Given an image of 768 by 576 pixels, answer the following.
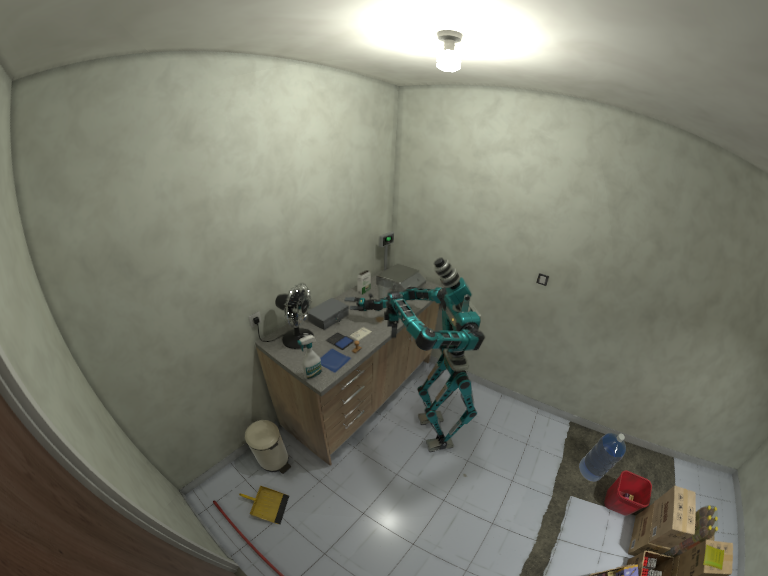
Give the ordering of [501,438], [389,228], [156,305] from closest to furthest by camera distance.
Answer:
[156,305]
[501,438]
[389,228]

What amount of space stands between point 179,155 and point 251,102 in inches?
18.37

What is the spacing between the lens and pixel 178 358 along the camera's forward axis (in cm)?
128.9

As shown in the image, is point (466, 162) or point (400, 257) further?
point (400, 257)

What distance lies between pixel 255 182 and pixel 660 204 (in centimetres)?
251.7

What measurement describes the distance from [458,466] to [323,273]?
179.5 cm

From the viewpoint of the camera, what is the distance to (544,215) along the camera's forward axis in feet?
5.962

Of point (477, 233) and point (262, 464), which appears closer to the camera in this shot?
point (262, 464)

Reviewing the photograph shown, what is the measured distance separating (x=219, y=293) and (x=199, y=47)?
126.7 cm

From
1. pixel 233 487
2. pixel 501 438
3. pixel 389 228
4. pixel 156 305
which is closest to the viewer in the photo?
pixel 156 305

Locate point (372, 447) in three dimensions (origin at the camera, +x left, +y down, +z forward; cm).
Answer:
(9.0, 124.8, 205.6)

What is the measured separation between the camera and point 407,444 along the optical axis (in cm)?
209.1

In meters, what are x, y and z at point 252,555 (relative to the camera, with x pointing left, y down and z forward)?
(0.833, 1.694, 1.161)

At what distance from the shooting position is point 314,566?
1.175m

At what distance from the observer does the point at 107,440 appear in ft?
2.300

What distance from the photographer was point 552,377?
2.193 meters

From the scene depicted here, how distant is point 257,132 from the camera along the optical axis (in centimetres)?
129.0

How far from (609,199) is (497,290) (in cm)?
114.5

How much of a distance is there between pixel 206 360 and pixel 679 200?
3.150m

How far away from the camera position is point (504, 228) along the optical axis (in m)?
2.038

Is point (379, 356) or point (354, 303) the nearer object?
point (379, 356)

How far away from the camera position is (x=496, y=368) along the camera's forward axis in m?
2.520

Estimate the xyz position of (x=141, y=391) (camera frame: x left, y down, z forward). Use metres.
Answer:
(1.292, 0.552, 1.111)
